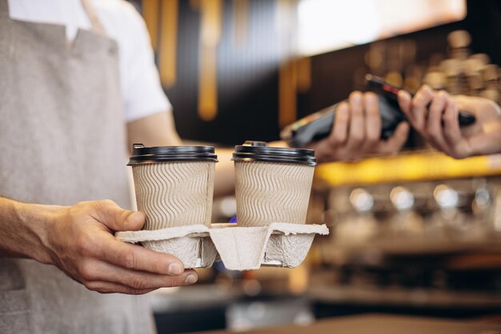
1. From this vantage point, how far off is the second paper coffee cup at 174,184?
approximately 97.1 cm
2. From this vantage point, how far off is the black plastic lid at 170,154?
approximately 96.1 cm
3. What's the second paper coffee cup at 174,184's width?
approximately 10.1 cm
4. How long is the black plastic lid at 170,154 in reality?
approximately 8.9 cm
